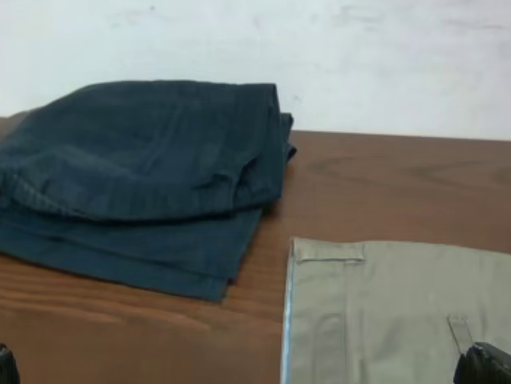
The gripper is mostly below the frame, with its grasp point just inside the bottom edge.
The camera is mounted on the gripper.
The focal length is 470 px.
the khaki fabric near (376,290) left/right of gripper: right
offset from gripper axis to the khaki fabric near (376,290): 0.100m right and 0.134m down
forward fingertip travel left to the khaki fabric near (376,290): 0.208m
